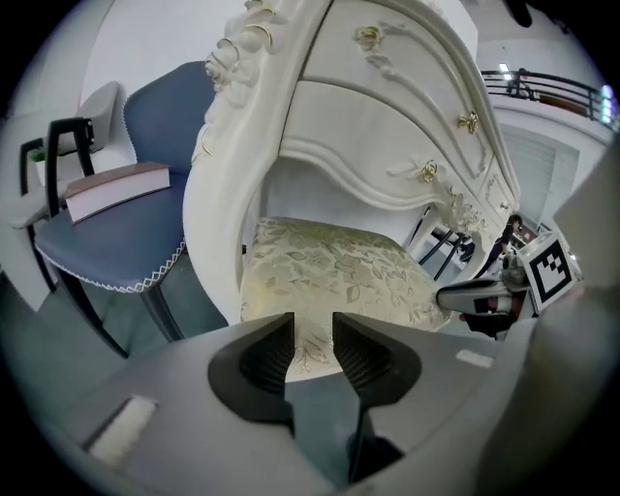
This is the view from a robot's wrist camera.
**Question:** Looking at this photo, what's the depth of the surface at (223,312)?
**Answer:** Around 8.8 inches

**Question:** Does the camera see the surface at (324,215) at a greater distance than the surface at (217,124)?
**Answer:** Yep

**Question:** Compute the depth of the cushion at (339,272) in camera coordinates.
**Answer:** Around 5.4 inches

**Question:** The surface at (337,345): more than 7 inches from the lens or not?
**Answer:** Nope

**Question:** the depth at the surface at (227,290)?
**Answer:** Around 7.0 inches

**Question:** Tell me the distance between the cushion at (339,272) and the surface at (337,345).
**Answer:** Around 2.6 inches

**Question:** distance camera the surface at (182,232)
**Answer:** Around 6.1 inches

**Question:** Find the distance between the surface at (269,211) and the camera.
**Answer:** Around 22.3 inches

